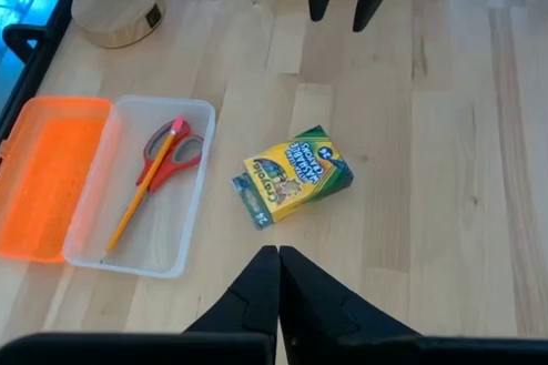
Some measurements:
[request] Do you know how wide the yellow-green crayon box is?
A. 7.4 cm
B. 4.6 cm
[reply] A
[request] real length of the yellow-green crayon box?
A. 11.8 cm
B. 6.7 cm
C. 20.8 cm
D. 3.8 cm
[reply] A
